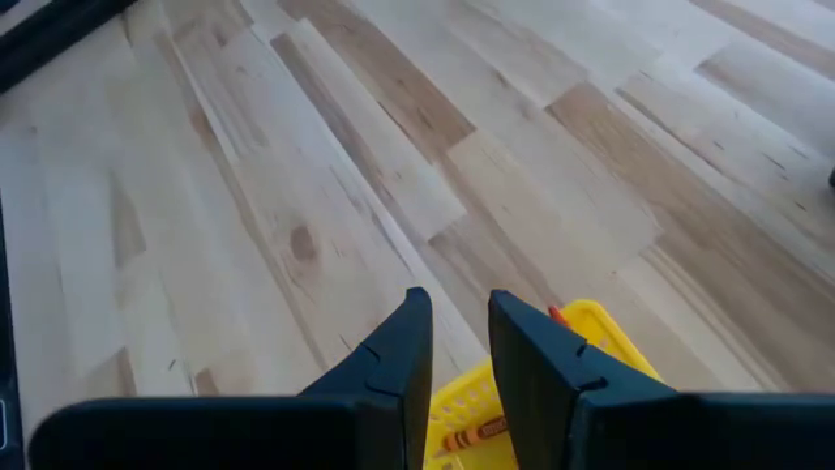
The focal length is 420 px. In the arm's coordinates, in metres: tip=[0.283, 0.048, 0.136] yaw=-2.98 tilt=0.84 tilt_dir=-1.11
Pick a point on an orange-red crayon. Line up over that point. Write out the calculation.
Orange-red crayon: at (472, 431)
Going straight down, the gripper lands at: (523, 373)
Error right in the picture ≈ -0.028 m
Error up in the picture ≈ -0.030 m
Picture right, in the arm's axes = (cos(yaw), sin(yaw)) = (cos(-2.98), sin(-2.98)) = (-0.987, -0.161)
Picture up, in the arm's axes = (-sin(yaw), cos(yaw)) = (0.161, -0.987)
Move = error right × picture right + error up × picture up = -0.028 × (-0.987, -0.161) + (-0.030) × (0.161, -0.987) = (0.023, 0.034) m
Target = tip + move = (0.283, 0.048) + (0.023, 0.034) = (0.306, 0.082) m
Distance to move = √(0.023² + 0.034²) = 0.041 m
Lined up before moving (within 0.02 m)? 0.041 ≥ 0.02, so no
